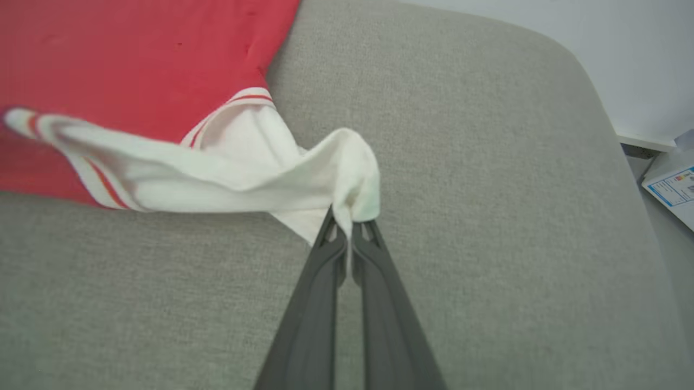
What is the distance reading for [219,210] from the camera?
0.145 metres

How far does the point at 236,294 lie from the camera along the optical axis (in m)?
0.143

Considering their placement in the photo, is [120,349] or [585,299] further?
[585,299]

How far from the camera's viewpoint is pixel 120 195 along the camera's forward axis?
150mm

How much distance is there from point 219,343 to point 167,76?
188 mm

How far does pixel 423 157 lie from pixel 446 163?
0.056 ft

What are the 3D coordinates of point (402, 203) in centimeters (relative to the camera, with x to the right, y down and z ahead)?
(3.7, 0.7, 17.4)

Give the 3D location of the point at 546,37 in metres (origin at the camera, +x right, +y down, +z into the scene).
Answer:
(0.253, -0.196, 0.320)

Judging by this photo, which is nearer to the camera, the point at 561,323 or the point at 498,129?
the point at 561,323

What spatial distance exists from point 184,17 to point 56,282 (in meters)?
0.223

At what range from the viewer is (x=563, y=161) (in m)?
0.209

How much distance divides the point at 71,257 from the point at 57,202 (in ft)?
0.128

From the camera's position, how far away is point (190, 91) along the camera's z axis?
188mm

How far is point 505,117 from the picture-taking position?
0.724 ft

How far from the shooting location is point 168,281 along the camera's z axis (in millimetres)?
141

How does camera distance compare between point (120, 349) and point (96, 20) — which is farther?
point (96, 20)

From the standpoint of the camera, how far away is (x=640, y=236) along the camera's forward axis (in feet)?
0.628
